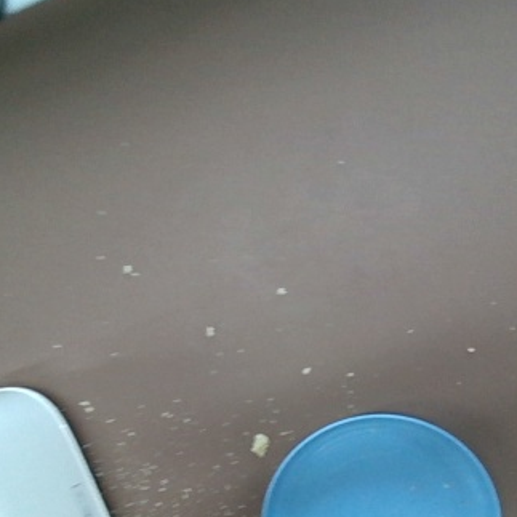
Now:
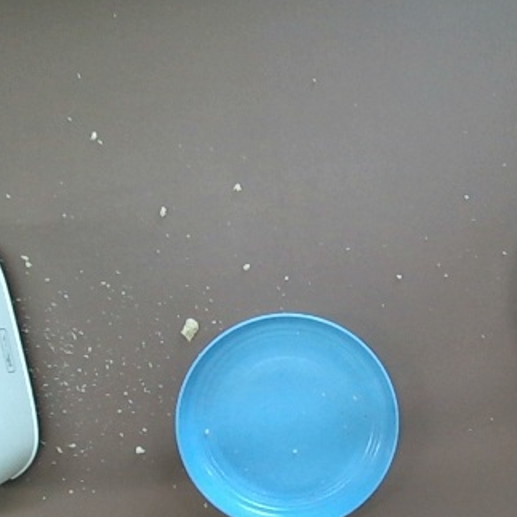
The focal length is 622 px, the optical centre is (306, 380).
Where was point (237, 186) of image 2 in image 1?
[281, 290]
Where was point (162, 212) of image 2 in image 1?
[209, 332]
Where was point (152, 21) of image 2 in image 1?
[163, 141]
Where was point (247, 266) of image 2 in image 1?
[307, 370]
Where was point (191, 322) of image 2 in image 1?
[260, 438]
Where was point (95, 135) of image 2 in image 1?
[128, 268]
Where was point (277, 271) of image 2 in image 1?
[339, 368]
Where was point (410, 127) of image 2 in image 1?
[454, 188]
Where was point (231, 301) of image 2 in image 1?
[297, 408]
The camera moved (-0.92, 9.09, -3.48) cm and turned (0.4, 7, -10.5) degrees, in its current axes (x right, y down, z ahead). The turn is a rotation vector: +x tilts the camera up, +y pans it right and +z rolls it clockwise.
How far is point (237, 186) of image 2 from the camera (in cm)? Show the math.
In image 1: (281, 290)
Lens distortion: small
With the camera's turn undone = (281, 290) rotated by (-0.4, -7, 10.5) degrees = (221, 283)
Shift in y = 283 − 186 = 97 px
Pixels from centre = 283 − 380 = -97 px
Depth = (focal length × move down − pixels from centre × move ahead) / shift = (622 × 9.09 − (-97) × (-3.48)) / 97 = (5653.98 − 337.56) / 97 = 5316.42 / 97 = 54.8 cm
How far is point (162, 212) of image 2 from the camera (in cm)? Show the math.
In image 1: (209, 332)
Lens distortion: small
With the camera's turn undone = (209, 332) rotated by (-0.4, -7, 10.5) degrees = (140, 311)
Shift in y = 311 − 212 = 99 px
Pixels from centre = 311 − 380 = -69 px
Depth = (focal length × move down − pixels from centre × move ahead) / shift = (622 × 9.09 − (-69) × (-3.48)) / 99 = (5653.98 − 240.12) / 99 = 5413.86 / 99 = 54.7 cm
